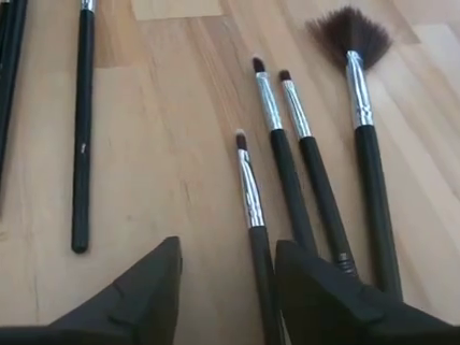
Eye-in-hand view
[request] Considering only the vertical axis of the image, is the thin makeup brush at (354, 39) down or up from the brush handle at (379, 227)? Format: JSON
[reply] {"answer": "up"}
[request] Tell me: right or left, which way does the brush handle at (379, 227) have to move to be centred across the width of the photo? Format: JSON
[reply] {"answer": "left"}
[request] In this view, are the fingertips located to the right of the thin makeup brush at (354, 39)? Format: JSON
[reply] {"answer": false}
